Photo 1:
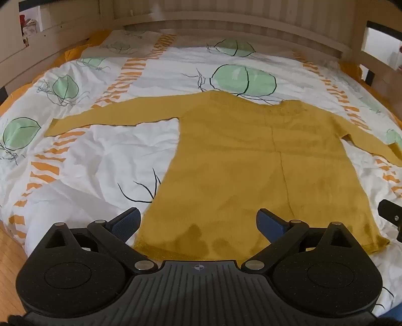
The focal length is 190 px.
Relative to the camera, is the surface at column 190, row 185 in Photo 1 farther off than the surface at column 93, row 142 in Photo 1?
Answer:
nope
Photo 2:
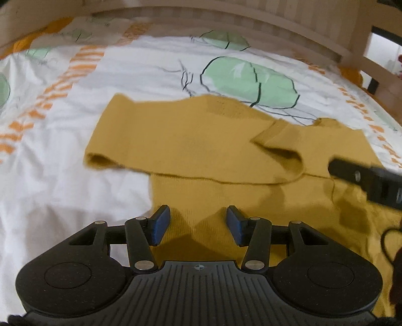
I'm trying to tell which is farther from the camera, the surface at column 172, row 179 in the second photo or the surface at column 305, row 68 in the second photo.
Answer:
the surface at column 305, row 68 in the second photo
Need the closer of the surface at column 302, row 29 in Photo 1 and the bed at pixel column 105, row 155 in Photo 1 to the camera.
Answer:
the bed at pixel column 105, row 155 in Photo 1
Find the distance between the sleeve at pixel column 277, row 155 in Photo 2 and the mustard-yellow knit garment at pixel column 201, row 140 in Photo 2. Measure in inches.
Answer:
3.5 inches
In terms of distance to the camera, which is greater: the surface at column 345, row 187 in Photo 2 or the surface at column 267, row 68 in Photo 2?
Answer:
the surface at column 267, row 68 in Photo 2
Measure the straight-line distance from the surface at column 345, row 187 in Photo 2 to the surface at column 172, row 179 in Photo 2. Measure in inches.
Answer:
8.1 inches
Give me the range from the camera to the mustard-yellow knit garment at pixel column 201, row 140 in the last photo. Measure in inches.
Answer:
8.0 inches
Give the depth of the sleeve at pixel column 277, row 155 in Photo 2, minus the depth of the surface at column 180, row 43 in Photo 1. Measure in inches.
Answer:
-27.9 inches
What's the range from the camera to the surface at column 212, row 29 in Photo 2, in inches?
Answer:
28.5 inches
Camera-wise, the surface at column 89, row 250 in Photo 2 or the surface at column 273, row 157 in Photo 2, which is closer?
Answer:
the surface at column 89, row 250 in Photo 2
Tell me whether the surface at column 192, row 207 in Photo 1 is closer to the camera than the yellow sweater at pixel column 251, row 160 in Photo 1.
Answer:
yep
